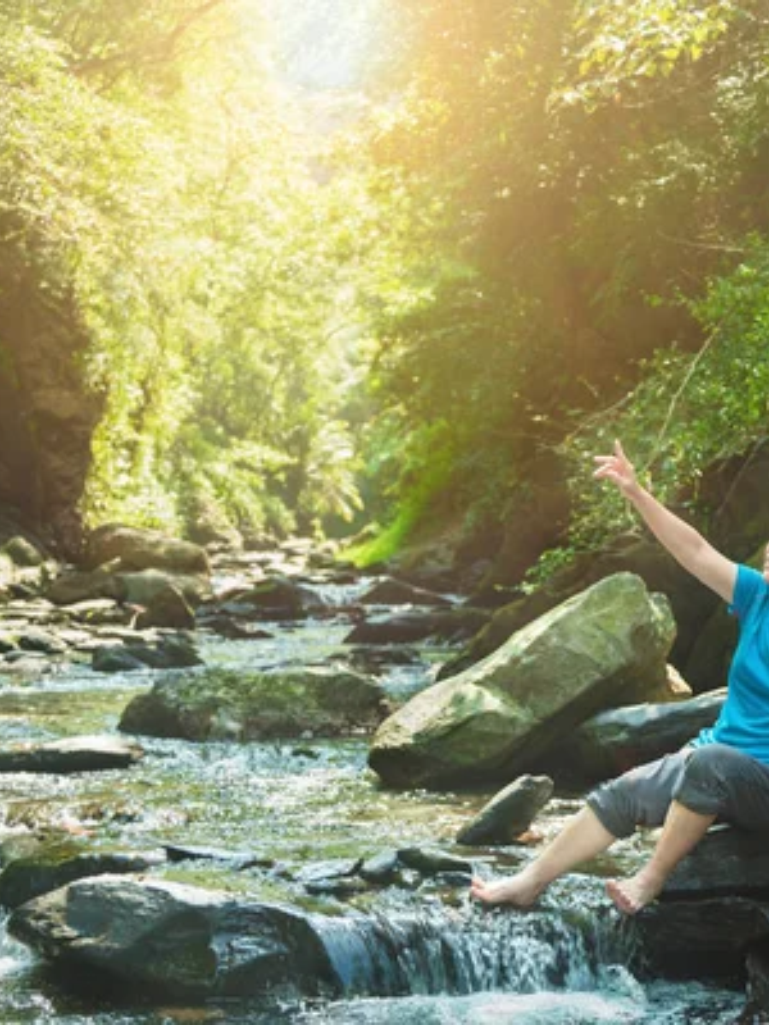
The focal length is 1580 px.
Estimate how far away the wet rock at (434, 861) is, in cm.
595.3
